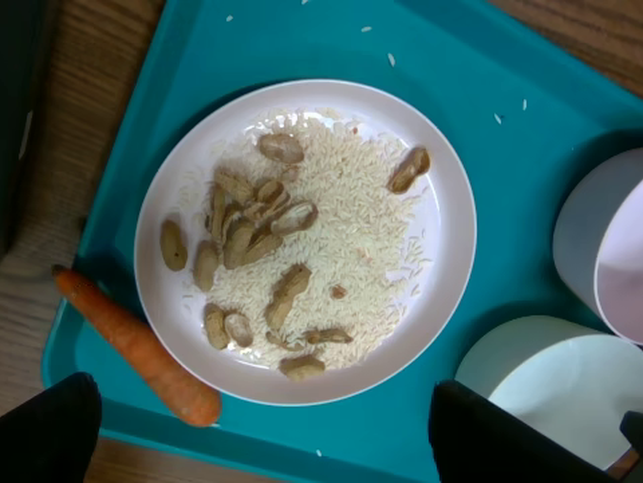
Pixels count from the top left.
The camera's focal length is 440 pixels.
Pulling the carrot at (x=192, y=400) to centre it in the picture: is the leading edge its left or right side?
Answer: right
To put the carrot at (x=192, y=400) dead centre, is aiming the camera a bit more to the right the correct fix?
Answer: no
